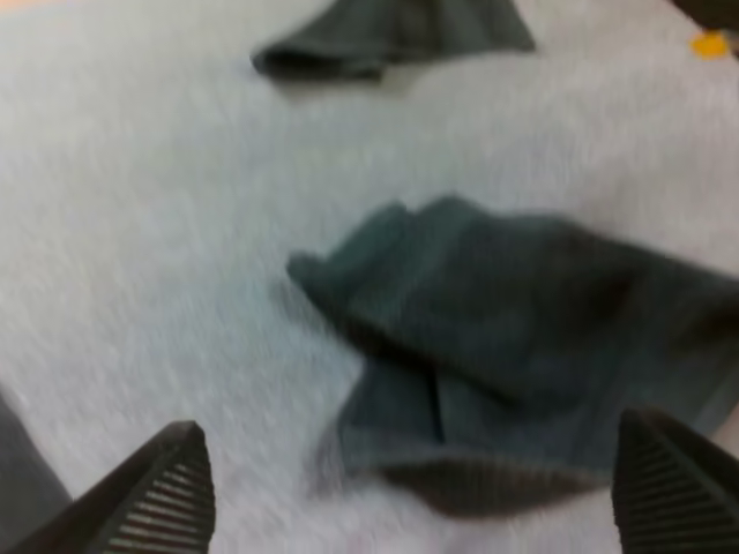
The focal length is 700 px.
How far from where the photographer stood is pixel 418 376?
1.383ft

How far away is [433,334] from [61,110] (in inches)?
12.11

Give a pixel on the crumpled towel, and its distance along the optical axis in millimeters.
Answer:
(507, 336), 433 millimeters

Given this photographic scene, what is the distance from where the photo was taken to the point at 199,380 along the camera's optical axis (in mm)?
403

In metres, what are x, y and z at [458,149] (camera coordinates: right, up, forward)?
(0.058, 0.107, 0.534)

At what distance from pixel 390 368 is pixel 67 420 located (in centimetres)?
18.0

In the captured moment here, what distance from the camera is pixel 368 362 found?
42.4cm

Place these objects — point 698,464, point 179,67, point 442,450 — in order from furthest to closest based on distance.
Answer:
point 179,67, point 442,450, point 698,464

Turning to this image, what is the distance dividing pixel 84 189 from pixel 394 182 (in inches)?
8.19

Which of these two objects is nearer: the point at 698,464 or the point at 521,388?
the point at 698,464

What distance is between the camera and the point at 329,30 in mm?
561

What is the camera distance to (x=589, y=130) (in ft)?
1.85

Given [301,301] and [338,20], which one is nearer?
[301,301]

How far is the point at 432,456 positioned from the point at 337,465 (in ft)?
0.17

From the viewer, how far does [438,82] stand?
22.52 inches

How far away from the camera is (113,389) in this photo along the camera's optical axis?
0.39 meters

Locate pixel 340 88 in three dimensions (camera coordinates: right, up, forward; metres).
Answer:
(-0.033, 0.158, 0.552)

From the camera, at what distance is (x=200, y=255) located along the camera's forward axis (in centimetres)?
44.9
